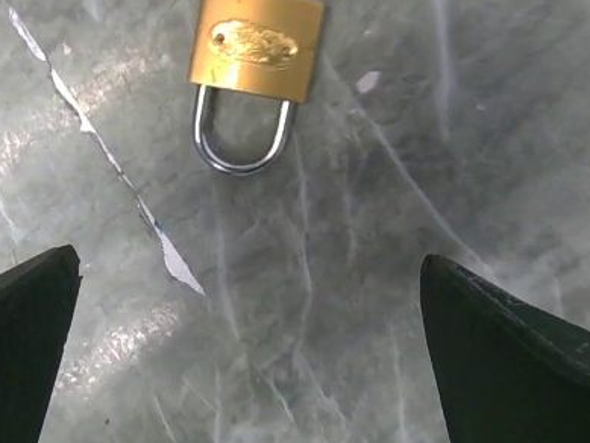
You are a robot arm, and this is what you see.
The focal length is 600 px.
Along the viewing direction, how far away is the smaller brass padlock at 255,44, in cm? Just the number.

17.5

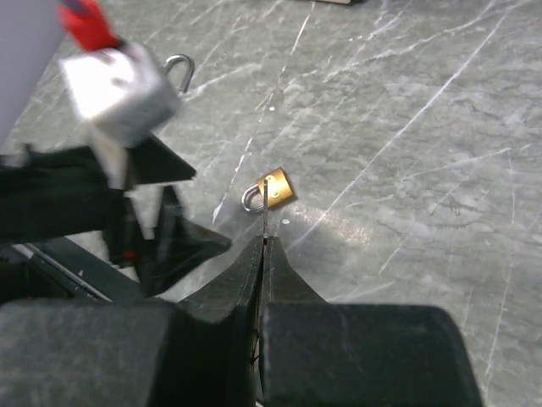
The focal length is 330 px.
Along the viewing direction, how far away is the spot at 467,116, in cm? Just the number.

31.2

